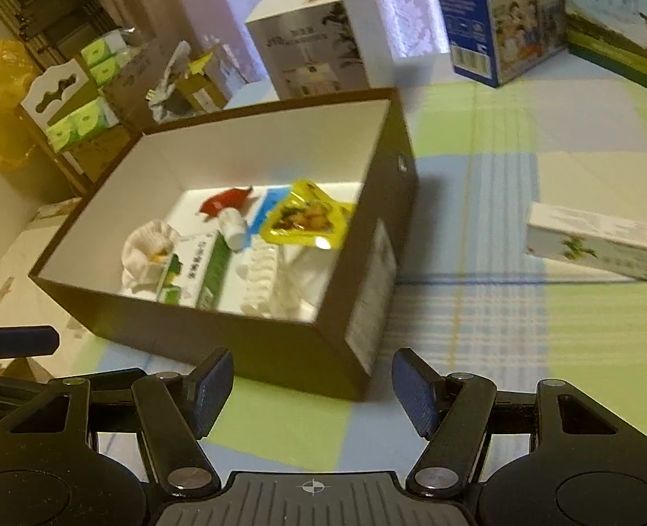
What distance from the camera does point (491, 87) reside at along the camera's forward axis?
1.681ft

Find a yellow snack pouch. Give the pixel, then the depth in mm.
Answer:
(302,215), 387 mm

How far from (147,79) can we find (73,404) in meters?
1.375

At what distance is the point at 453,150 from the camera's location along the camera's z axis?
17.92 inches

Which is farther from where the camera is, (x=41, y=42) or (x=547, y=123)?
(x=41, y=42)

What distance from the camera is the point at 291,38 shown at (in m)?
0.456

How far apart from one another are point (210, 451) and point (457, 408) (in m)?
0.287

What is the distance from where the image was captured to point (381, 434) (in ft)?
0.927

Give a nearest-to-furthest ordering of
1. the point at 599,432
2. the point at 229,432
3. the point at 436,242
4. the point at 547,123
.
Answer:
the point at 599,432, the point at 229,432, the point at 436,242, the point at 547,123

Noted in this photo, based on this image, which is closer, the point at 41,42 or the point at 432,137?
the point at 432,137

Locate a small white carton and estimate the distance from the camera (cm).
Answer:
[598, 241], 28.3 cm

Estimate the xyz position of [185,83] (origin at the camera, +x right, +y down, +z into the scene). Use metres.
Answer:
(-0.392, -0.512, 1.081)

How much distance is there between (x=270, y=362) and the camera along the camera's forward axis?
287 millimetres

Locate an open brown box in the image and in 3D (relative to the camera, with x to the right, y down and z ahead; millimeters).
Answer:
(370, 317), at (34, 39, 299)

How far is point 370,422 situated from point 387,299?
0.100 m

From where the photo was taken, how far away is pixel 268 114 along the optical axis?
1.371ft

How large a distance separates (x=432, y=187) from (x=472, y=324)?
0.551 feet

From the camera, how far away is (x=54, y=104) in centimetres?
119.6

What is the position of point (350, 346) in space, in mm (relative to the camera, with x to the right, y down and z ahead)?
(18, 54, 267)

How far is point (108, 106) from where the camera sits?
3.316 ft
